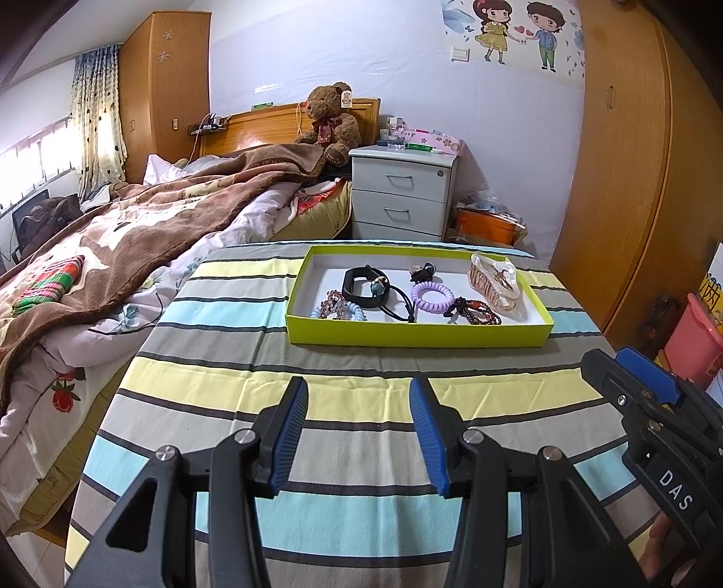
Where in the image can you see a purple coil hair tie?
[434,296]

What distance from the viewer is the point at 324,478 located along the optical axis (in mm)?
166

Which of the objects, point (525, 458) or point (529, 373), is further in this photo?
point (529, 373)

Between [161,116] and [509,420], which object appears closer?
[509,420]

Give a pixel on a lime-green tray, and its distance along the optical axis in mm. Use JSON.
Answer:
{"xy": [416, 336], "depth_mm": 253}

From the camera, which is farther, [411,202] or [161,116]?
[161,116]

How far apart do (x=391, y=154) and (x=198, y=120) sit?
5.834ft

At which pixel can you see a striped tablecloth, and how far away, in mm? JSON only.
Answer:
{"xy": [226, 389], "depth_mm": 220}

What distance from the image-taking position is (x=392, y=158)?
0.927 m

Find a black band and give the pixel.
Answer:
(359,281)

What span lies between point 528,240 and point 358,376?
1.477m

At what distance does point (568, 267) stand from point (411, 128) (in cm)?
104.6

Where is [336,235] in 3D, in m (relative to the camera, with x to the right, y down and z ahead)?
(-0.085, -0.306, 1.098)

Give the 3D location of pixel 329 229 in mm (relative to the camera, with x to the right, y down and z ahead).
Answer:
(-110, -318, 1046)

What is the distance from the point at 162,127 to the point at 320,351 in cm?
222.3

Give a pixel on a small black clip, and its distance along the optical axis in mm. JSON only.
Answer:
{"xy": [423, 270], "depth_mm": 342}

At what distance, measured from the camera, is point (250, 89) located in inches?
54.66

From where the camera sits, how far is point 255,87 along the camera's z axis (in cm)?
137.0

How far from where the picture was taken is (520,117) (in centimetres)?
95.2

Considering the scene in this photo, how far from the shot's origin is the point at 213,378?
0.227 m

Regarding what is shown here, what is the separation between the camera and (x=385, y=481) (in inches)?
6.49

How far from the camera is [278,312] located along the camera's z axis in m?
0.304

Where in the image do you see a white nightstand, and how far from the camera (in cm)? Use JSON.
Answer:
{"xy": [402, 190], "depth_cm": 99.3}
